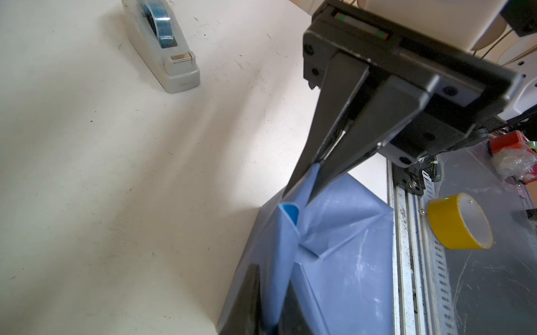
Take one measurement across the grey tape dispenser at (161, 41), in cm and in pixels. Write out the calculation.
True span: about 6.6 cm
Edges: (138, 53), (182, 32)
Span in pixels = sqrt((182 - 138)^2 + (53 - 32)^2) = 49 px
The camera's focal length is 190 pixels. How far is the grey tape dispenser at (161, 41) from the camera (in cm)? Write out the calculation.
Depth = focal length * true span / span in pixels = 190 * 6.6 / 49 = 25.6 cm
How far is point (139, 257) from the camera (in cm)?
18.6
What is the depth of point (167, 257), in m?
0.19
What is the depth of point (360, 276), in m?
0.14
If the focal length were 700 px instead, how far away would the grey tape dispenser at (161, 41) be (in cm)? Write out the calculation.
Depth = focal length * true span / span in pixels = 700 * 6.6 / 49 = 94.3 cm
